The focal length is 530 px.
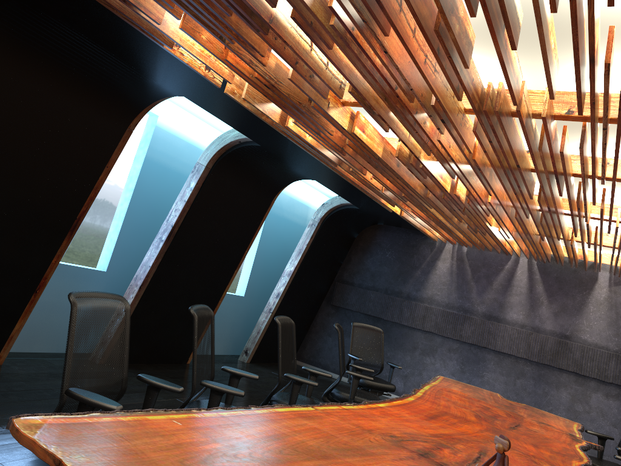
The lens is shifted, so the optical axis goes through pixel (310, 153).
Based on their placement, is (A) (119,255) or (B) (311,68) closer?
(B) (311,68)

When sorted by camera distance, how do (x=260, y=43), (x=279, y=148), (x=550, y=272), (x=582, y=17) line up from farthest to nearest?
(x=550, y=272) → (x=279, y=148) → (x=260, y=43) → (x=582, y=17)

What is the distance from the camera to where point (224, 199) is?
7233mm

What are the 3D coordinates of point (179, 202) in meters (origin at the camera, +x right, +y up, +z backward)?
(-1.67, -0.63, -6.77)

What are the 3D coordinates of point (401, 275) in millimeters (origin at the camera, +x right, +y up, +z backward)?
(1741, -2353, -10214)

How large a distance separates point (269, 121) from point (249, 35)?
5.88 ft

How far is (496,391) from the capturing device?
886 centimetres

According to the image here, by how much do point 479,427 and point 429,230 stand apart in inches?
190

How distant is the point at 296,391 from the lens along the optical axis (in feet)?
14.5

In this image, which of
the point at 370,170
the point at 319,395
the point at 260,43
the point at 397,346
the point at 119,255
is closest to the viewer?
the point at 260,43

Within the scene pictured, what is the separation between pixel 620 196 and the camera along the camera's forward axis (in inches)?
261

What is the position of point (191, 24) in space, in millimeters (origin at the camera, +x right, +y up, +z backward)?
(-778, 843, -3490)

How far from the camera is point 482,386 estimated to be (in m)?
8.98

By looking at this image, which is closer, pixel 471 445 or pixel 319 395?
pixel 471 445

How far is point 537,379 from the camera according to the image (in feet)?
28.4

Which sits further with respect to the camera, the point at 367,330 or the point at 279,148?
the point at 367,330

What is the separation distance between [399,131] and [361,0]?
2.02m

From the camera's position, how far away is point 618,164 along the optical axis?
4632 millimetres

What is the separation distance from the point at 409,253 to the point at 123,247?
542cm

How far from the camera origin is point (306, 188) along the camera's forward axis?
448 inches

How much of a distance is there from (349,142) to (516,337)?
19.4 ft

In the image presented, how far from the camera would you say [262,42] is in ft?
11.4

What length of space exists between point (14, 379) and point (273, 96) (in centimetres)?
374
